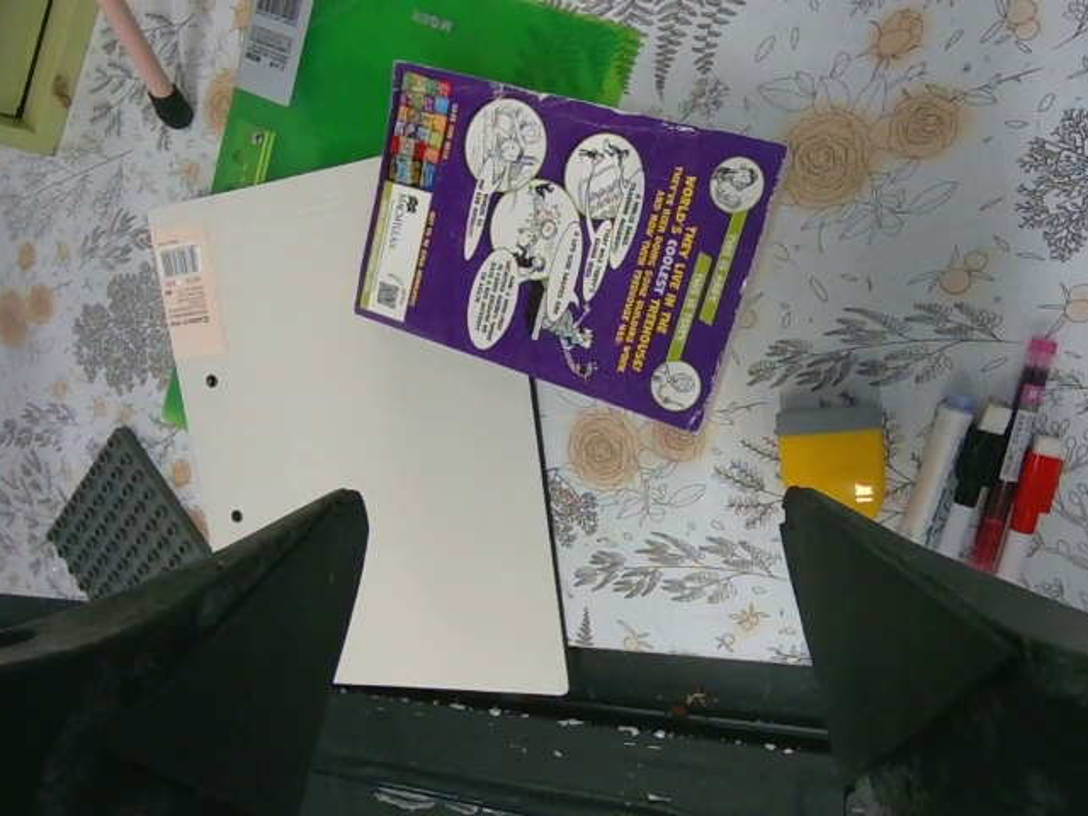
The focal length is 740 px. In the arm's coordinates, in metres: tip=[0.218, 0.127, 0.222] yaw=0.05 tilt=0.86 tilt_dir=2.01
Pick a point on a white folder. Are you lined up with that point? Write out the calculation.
White folder: pixel (342, 407)
Going straight down, the gripper lands at: (766, 414)
Error right in the image ~ -0.240 m
Error up in the image ~ -0.002 m
Image right, in the arm's axes = (cos(yaw), sin(yaw)) = (cos(0.05), sin(0.05)) = (0.999, 0.050)
Image up, in the arm's axes = (-sin(yaw), cos(yaw)) = (-0.050, 0.999)
Move = error right * image right + error up * image up = -0.240 * (0.999, 0.050) + (-0.002) * (-0.050, 0.999) = (-0.240, -0.014) m
Target = tip + move = (0.218, 0.127) + (-0.240, -0.014) = (-0.022, 0.113) m
Length of the move = sqrt((-0.240)**2 + (-0.014)**2) = 0.240 m
Lined up (within 0.02 m)? 0.240 >= 0.02, so no
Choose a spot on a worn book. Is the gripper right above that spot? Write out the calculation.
Worn book: pixel (572, 213)
Going straight down, the gripper lands at: (766, 414)
Error right in the image ~ -0.086 m
Error up in the image ~ 0.094 m
Image right, in the arm's axes = (cos(yaw), sin(yaw)) = (cos(0.05), sin(0.05)) = (0.999, 0.050)
Image up, in the arm's axes = (-sin(yaw), cos(yaw)) = (-0.050, 0.999)
Move = error right * image right + error up * image up = -0.086 * (0.999, 0.050) + 0.094 * (-0.050, 0.999) = (-0.091, 0.090) m
Target = tip + move = (0.218, 0.127) + (-0.091, 0.090) = (0.127, 0.217) m
Length of the move = sqrt((-0.091)**2 + 0.090**2) = 0.128 m
Lined up (within 0.02 m)? 0.128 >= 0.02, so no
